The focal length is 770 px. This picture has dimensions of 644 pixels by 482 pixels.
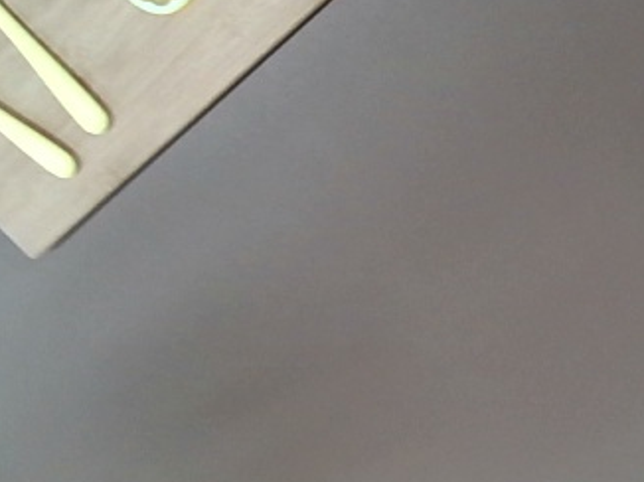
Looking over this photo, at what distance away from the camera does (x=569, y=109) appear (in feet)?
1.62

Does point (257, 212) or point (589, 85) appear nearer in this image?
point (589, 85)

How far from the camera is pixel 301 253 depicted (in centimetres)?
59.3

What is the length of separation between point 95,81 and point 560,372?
0.40 metres

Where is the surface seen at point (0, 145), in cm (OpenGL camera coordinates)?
(-23.2, 6.9, -61.3)

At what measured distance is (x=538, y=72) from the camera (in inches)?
19.36

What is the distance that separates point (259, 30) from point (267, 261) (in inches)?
6.78

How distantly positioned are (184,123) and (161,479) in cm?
35.0

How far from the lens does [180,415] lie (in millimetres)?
691

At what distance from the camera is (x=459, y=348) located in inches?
23.15

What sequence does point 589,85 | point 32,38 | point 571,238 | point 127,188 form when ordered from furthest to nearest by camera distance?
point 127,188, point 32,38, point 571,238, point 589,85

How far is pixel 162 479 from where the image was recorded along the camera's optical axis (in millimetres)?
730

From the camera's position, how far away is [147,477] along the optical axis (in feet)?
2.41

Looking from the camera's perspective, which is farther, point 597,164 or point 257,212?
point 257,212

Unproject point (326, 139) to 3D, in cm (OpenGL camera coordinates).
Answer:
(0.5, 7.1, -55.1)

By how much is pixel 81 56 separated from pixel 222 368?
0.26m

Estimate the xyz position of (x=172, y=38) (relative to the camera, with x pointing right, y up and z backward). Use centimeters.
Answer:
(-9.7, 13.4, -54.5)

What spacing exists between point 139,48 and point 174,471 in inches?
15.02

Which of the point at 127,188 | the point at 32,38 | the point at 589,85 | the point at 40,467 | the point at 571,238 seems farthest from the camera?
the point at 40,467

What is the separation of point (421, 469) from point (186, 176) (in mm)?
309

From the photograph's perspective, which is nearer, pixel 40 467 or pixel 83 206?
pixel 83 206

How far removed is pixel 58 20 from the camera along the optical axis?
56.2 centimetres

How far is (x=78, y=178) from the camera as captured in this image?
23.97 inches
